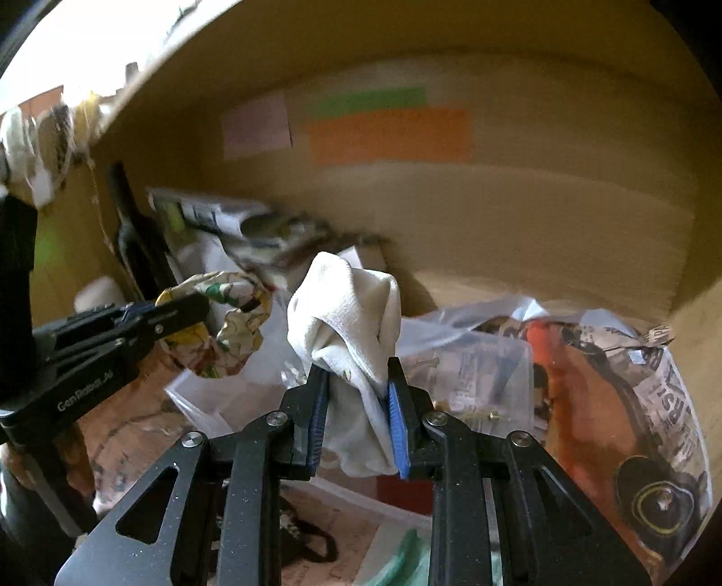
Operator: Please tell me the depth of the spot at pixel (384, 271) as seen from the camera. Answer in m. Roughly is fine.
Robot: 0.36
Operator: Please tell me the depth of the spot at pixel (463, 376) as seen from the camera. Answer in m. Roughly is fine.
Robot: 0.26
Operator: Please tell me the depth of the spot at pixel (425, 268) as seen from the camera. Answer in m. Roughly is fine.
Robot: 0.35
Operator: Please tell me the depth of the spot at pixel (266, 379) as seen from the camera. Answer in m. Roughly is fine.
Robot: 0.28
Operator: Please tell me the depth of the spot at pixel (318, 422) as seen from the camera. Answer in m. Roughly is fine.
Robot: 0.08
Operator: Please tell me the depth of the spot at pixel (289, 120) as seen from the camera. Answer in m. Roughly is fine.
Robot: 0.31
